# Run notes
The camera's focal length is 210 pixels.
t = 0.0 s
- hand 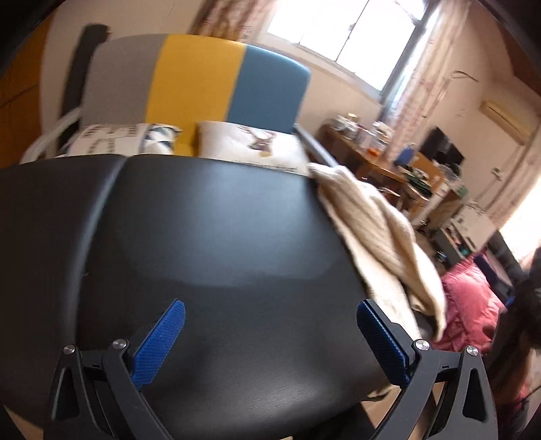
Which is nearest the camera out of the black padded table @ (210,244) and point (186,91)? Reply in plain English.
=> Checking the black padded table @ (210,244) against point (186,91), the one with less depth is the black padded table @ (210,244).
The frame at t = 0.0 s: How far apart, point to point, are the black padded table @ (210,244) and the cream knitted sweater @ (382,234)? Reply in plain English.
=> Measured in 3D, the distance from the black padded table @ (210,244) to the cream knitted sweater @ (382,234) is 38.8 cm.
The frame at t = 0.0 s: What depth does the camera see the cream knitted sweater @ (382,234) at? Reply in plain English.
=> The cream knitted sweater @ (382,234) lies at roughly 44.8 cm from the camera.
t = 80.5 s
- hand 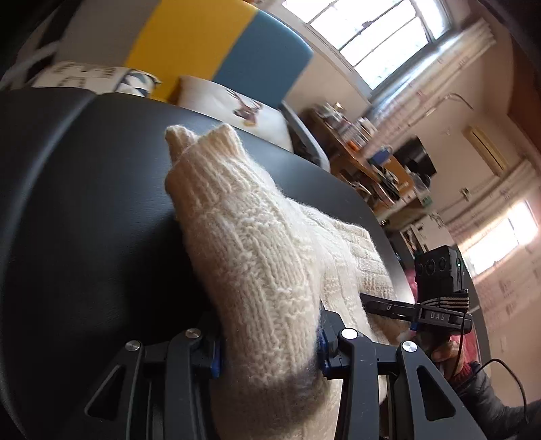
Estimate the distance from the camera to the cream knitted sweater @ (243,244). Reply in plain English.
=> From the viewpoint of this photo, the cream knitted sweater @ (243,244) is 8.6 cm away.
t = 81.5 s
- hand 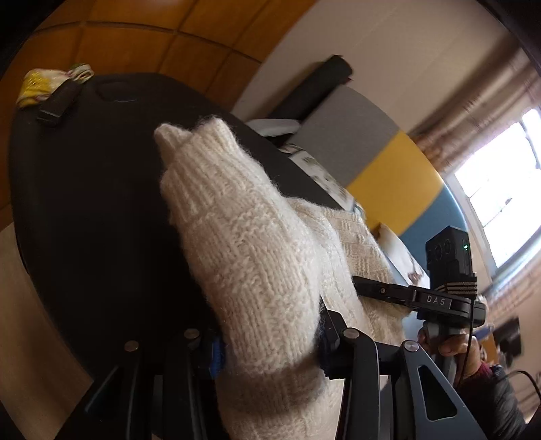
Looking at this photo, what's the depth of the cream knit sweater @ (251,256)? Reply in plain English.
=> The estimated depth of the cream knit sweater @ (251,256) from the camera is 8.7 cm.
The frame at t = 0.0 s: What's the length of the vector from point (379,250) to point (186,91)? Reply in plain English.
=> The distance of point (379,250) from point (186,91) is about 95.6 cm.
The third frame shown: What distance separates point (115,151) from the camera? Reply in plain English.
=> In camera coordinates, point (115,151) has a depth of 20.2 cm.
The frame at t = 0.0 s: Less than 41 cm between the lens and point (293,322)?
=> Yes.
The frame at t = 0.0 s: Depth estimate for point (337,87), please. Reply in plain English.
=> Point (337,87) lies at roughly 111.8 cm from the camera.
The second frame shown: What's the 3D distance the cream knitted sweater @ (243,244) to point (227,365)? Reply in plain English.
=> Point (227,365) lies at a distance from the cream knitted sweater @ (243,244) of about 5.4 cm.
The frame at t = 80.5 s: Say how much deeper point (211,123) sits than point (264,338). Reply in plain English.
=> Taking point (264,338) as the reference, point (211,123) is farther away by 27.4 cm.
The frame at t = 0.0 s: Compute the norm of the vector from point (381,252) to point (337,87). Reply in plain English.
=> The segment joining point (381,252) and point (337,87) has a length of 129.1 cm.
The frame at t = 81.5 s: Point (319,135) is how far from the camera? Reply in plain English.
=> The distance between the lens and point (319,135) is 95.1 cm.
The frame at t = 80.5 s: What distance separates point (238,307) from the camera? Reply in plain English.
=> The z-distance from the camera to point (238,307) is 7.9 cm.
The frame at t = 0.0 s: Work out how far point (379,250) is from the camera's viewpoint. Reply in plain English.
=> Seen from the camera, point (379,250) lies at a depth of 43.6 cm.
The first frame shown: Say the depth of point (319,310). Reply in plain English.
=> From the lens, point (319,310) is about 31.1 cm away.
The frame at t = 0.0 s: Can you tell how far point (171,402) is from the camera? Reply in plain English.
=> Point (171,402) has a depth from the camera of 15.4 cm.
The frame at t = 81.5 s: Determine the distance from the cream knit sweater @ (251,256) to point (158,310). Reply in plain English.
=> Going straight from the cream knit sweater @ (251,256) to point (158,310) covers 11.0 cm.
